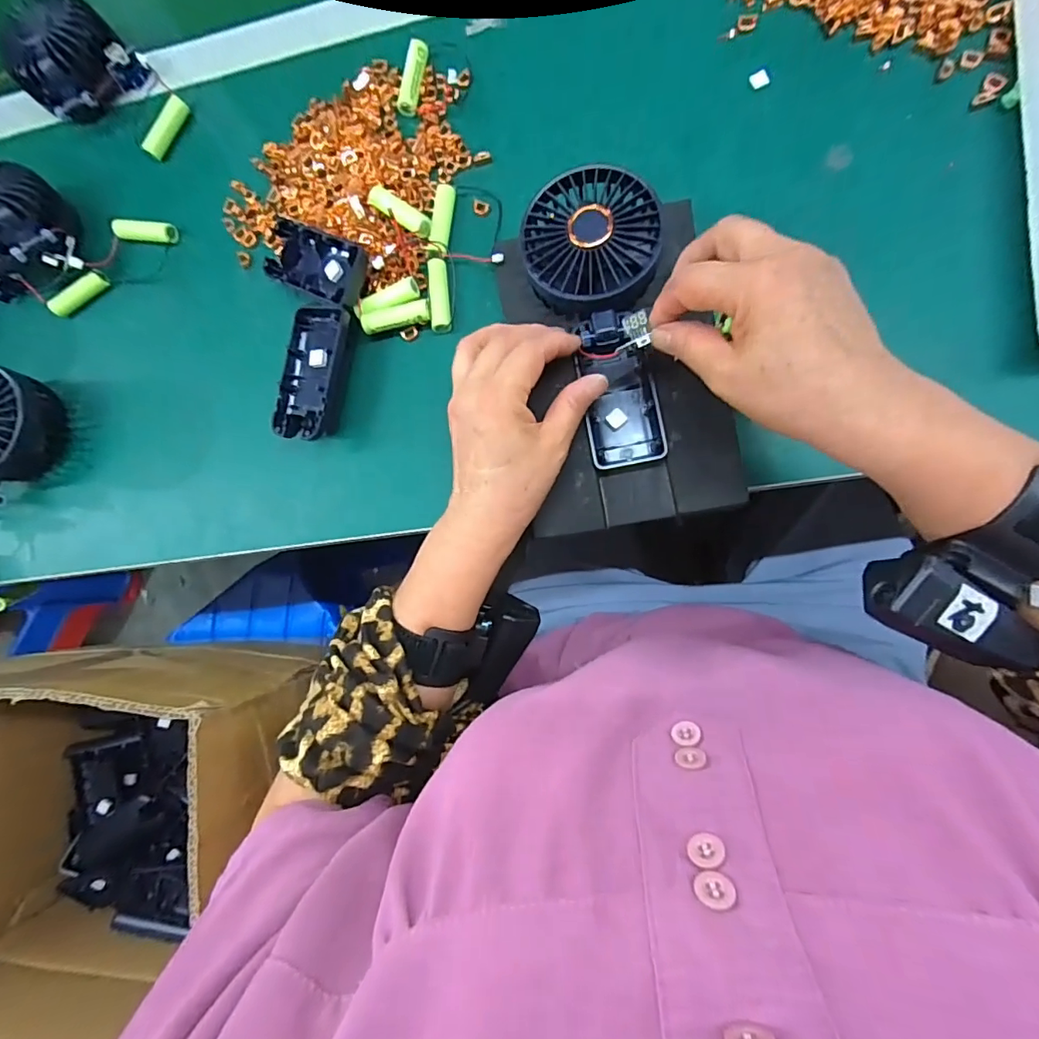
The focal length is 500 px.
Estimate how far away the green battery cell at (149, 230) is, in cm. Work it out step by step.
Opposite edges: (111, 228), (179, 235)
Physical size ≈ 5.6 cm
Size in the image = √((179 − 111)² + (235 − 228)²) = 68 px
Distance from the camera = focal length × physical size ÷ size in the image = 500 × 5.6 ÷ 68 = 41.2 cm
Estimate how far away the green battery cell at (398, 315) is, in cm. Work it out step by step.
Opposite edges: (360, 327), (429, 310)
Physical size ≈ 5.1 cm
Size in the image = √((429 − 360)² + (327 − 310)²) = 71 px
Distance from the camera = focal length × physical size ÷ size in the image = 500 × 5.1 ÷ 71 = 35.9 cm
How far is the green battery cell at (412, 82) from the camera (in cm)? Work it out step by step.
Opposite edges: (421, 40), (404, 115)
Physical size ≈ 5.9 cm
Size in the image = √((421 − 404)² + (115 − 40)²) = 77 px
Distance from the camera = focal length × physical size ÷ size in the image = 500 × 5.9 ÷ 77 = 38.3 cm
